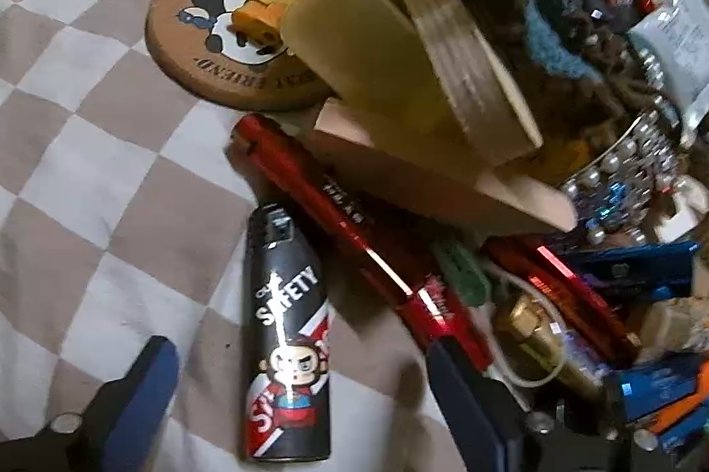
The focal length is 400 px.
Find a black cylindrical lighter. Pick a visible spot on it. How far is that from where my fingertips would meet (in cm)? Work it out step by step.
Where the fingertips would meet: at (300, 342), depth ≈ 13.1 cm
Black cylindrical lighter: at (288, 397), depth ≈ 10.4 cm
Ahead = object depth - fingertip depth = 10.4 - 13.1 = -2.7 cm
Right of the fingertips ≈ -0.3 cm
Down from the fingertips ≈ 0.9 cm
Total distance = √(ahead² + right² + down²) = √((-2.7)² + (-0.3)² + 0.9²) = 2.9 cm
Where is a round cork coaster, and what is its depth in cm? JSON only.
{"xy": [190, 38], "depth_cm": 14.3}
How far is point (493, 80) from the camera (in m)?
0.08
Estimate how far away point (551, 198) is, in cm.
11.2
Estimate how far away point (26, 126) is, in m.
0.12
